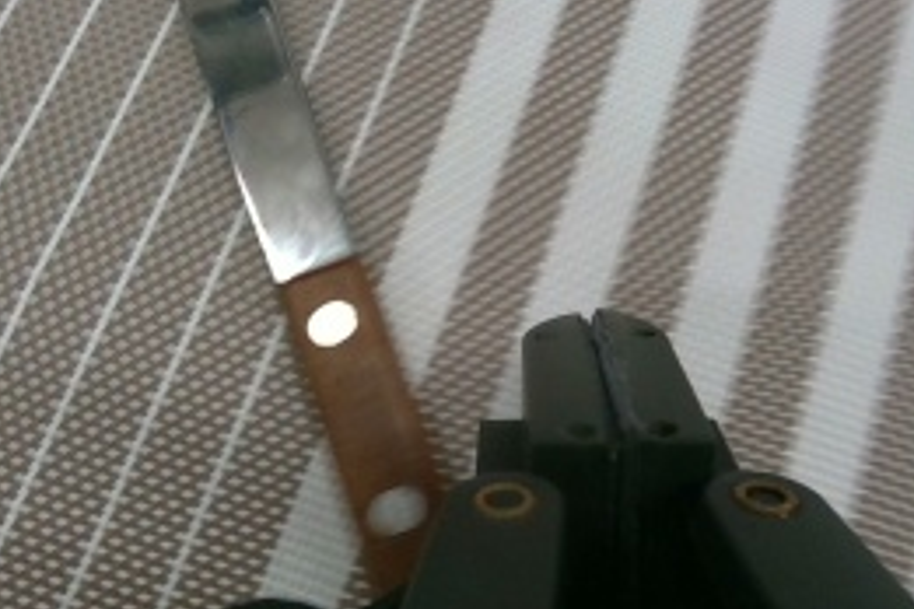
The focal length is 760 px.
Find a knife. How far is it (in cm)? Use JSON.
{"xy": [302, 243], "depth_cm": 11.7}
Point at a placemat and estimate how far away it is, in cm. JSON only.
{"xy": [859, 264], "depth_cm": 12.8}
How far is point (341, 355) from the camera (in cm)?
11.2
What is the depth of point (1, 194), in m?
0.12
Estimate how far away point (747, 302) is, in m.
0.12
